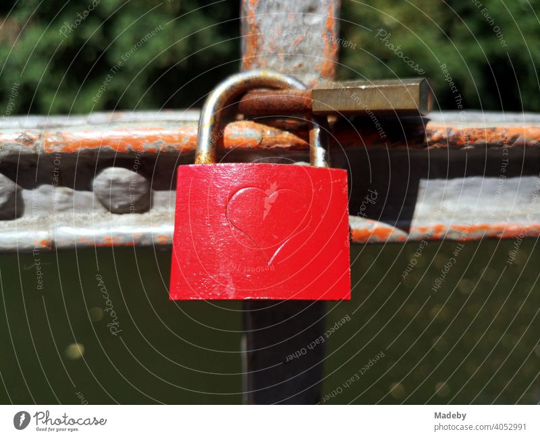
Would you mind estimating how wide the metal shackle loop located at (241,88) is?
1) 63 mm
2) 30 mm
2) 30 mm
Before I do anything, I need to know how wide the red padlock located at (258,218) is.
1) 81 mm
2) 41 mm
3) 29 mm
4) 57 mm
2) 41 mm
Quick one: is the round rivet head located at (122,190) under 30 mm wide?
1) No
2) Yes
2) Yes
